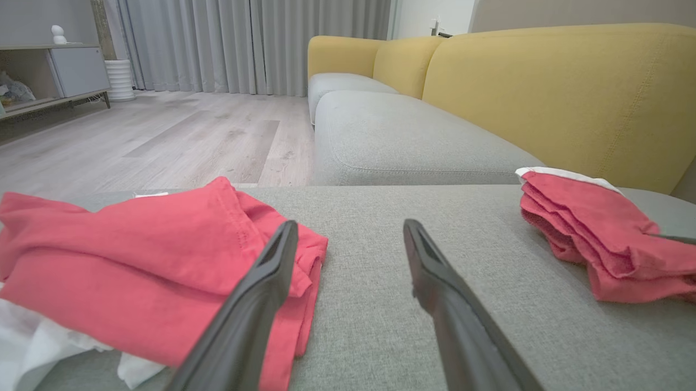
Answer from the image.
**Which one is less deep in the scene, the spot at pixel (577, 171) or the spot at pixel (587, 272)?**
the spot at pixel (587, 272)

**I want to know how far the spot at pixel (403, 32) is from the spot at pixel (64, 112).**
306.5 centimetres

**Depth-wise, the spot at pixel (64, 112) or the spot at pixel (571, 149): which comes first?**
the spot at pixel (571, 149)

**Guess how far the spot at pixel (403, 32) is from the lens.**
276.7 centimetres

